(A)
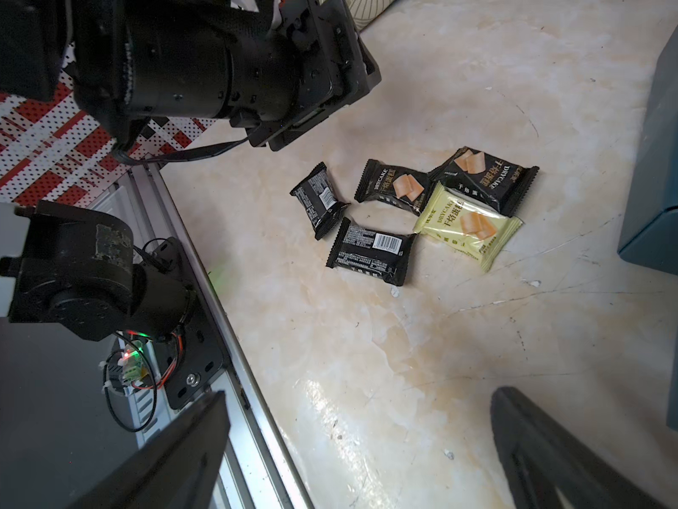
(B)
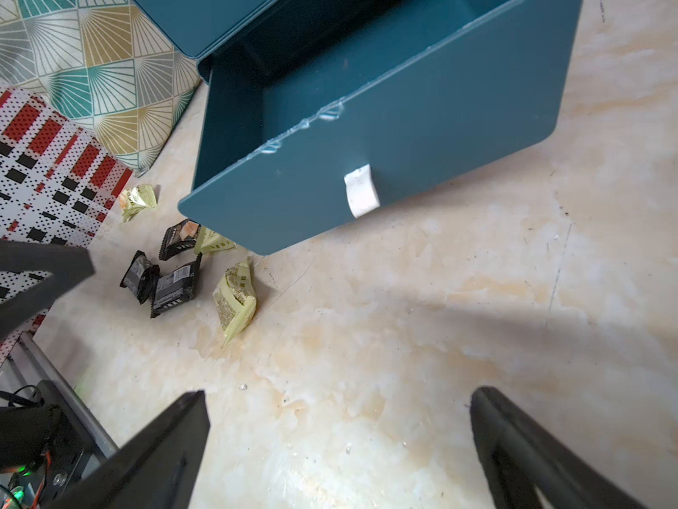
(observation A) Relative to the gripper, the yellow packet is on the right.
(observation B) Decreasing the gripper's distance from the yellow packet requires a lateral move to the left.
